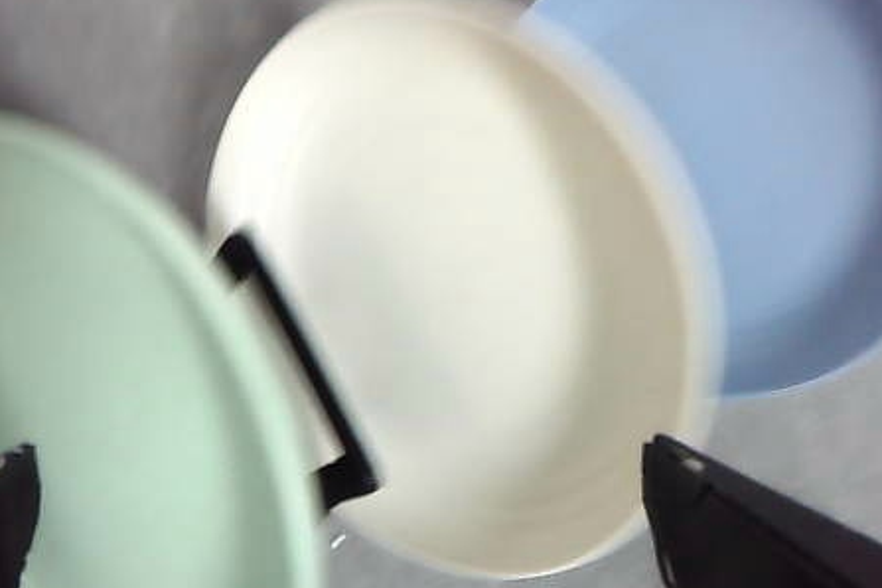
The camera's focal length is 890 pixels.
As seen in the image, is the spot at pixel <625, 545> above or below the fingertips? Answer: Below.
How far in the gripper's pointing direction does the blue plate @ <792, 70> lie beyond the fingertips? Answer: 25.4 centimetres.
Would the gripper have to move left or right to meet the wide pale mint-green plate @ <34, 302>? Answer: Left.
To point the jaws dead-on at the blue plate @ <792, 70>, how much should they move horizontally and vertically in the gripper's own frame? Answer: Right by 17.9 centimetres and up by 2.8 centimetres.
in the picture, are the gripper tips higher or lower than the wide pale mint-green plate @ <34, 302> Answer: Lower.
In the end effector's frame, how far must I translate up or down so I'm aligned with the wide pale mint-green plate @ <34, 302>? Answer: Down by 2.4 centimetres.
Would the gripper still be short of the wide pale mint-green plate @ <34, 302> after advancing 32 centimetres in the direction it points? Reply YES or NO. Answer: NO.
